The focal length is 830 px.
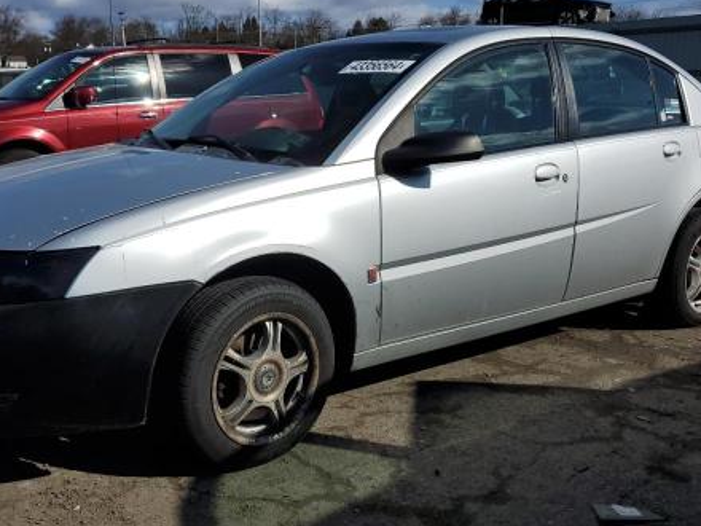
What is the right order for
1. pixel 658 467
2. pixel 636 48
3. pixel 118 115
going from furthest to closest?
pixel 118 115 > pixel 636 48 > pixel 658 467

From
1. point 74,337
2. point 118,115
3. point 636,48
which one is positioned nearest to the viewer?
point 74,337

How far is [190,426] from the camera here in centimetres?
284

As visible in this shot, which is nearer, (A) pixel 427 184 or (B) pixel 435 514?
(B) pixel 435 514

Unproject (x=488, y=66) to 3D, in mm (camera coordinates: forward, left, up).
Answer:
(3836, -621, 891)

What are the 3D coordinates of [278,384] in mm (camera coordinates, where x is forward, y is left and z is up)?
(3112, 273, -458)

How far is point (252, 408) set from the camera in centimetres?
306

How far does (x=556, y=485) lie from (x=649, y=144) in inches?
80.4

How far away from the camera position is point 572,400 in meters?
3.81

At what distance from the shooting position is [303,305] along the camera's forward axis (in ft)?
10.1

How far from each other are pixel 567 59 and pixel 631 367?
1.55m

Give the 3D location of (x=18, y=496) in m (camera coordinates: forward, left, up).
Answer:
(2.88, 1.18, -0.83)

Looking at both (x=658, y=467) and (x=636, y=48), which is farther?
(x=636, y=48)

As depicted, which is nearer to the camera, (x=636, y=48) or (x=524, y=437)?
(x=524, y=437)

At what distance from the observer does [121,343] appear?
266 centimetres

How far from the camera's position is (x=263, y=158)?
11.1ft

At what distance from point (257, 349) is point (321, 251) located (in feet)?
1.43

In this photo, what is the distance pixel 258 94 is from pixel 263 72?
0.25 m

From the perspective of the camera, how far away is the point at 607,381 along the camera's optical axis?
405 centimetres

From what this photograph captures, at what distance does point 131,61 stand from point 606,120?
5.47 m

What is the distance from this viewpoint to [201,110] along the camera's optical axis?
4.11 metres

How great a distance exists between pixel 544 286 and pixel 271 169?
1474mm

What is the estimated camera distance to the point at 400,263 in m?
3.36
